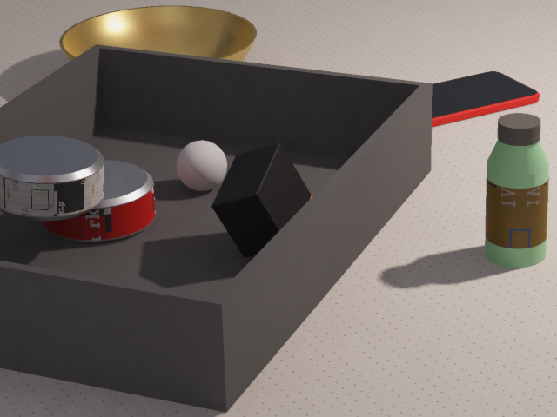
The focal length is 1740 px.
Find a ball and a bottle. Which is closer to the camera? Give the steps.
Ball: pixel (201, 165), depth ≈ 134.9 cm
Bottle: pixel (517, 194), depth ≈ 121.7 cm
Compare the depths: 121.7 < 134.9
Closer: bottle
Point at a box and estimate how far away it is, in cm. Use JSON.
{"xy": [259, 197], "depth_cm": 121.6}
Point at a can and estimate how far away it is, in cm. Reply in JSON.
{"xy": [50, 177], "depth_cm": 122.4}
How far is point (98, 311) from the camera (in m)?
1.079
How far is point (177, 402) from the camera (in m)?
1.083
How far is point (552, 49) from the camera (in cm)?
166.2
